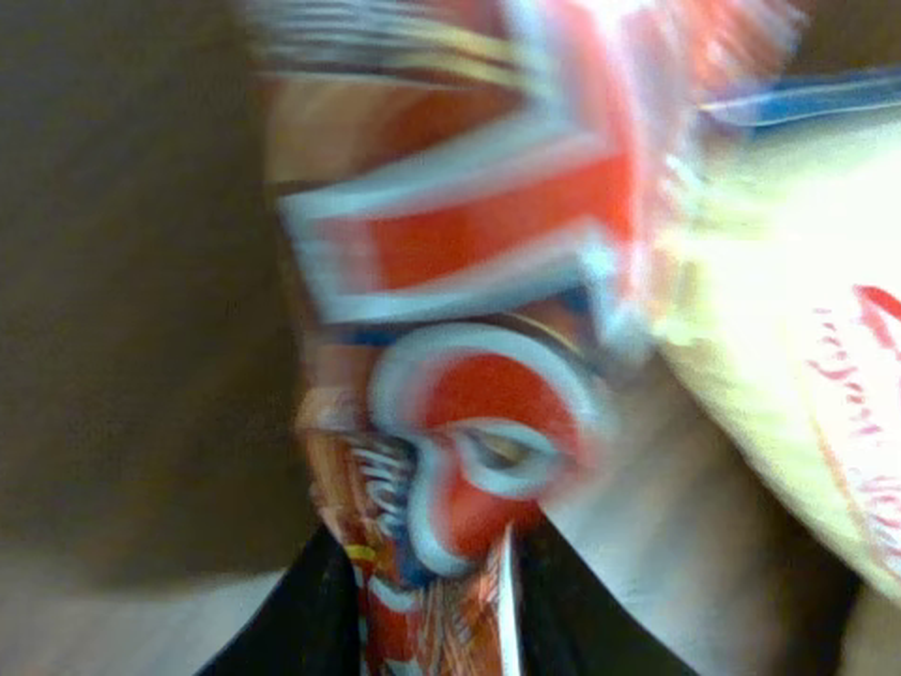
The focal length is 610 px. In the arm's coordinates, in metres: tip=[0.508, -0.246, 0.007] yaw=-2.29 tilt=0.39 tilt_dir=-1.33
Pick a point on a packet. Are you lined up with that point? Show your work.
Packet: at (845, 338)
Spot straight below the gripper: (419, 559)
Gap right in the picture ≈ 0.089 m
Gap up in the picture ≈ 0.031 m
Picture right, in the arm's axes = (cos(yaw), sin(yaw)) = (cos(-2.29), sin(-2.29)) = (-0.659, -0.752)
Picture up, in the arm's axes = (-sin(yaw), cos(yaw)) = (0.752, -0.659)
Move = gap right · picture right + gap up · picture up = 0.089 · (-0.659, -0.752) + 0.031 · (0.752, -0.659) = (-0.035, -0.087) m
New position = tip + move = (0.508, -0.246) + (-0.035, -0.087) = (0.473, -0.333) m
Distance to move = √((-0.035)² + (-0.087)²) = 0.094 m
Lined up (within 0.02 m)? 0.094 ≥ 0.02, so no
